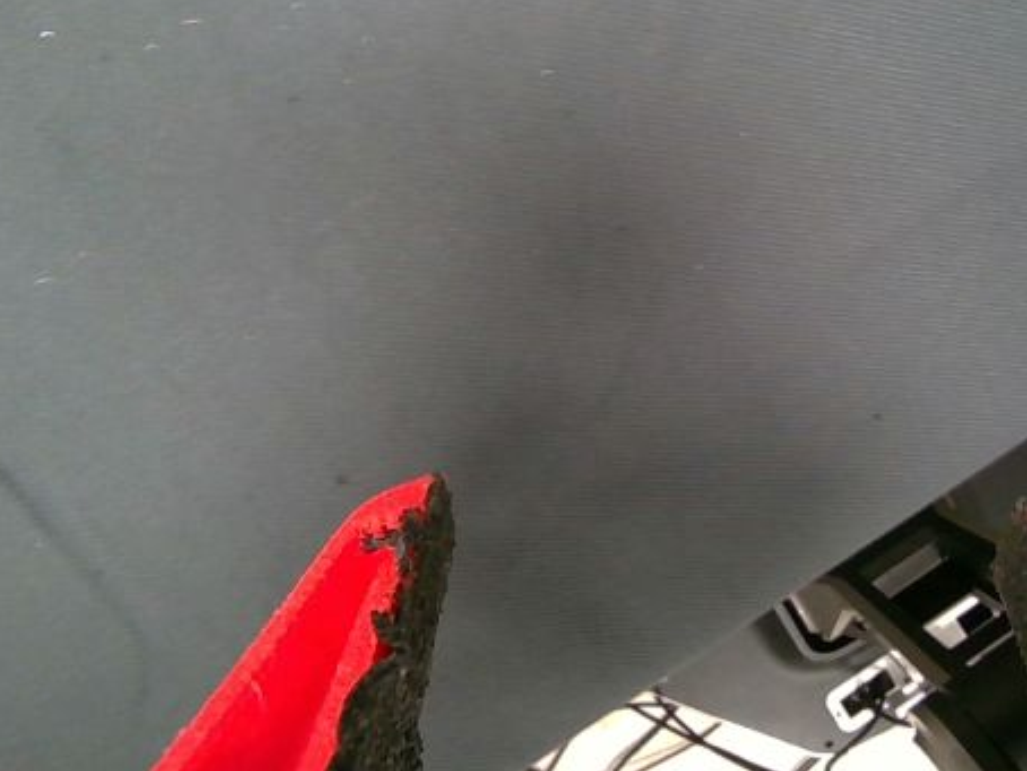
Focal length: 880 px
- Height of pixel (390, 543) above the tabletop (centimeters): 9
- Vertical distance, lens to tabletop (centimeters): 17
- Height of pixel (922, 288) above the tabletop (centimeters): 0
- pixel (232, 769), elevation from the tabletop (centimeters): 11
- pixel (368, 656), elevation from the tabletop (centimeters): 10
